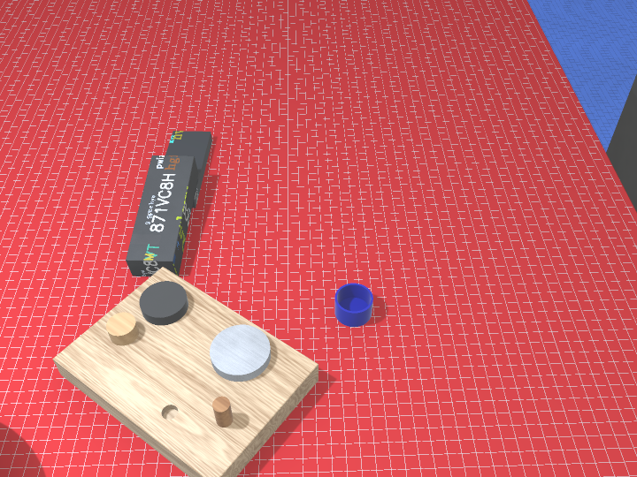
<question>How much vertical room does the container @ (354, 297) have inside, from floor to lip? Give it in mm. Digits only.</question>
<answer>17</answer>
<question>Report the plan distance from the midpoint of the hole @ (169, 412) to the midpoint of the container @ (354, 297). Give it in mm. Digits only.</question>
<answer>171</answer>
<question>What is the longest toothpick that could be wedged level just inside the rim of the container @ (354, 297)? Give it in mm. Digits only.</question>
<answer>28</answer>
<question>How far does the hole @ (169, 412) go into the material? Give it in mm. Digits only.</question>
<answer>6</answer>
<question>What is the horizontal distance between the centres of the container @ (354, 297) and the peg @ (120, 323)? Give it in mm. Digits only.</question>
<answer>184</answer>
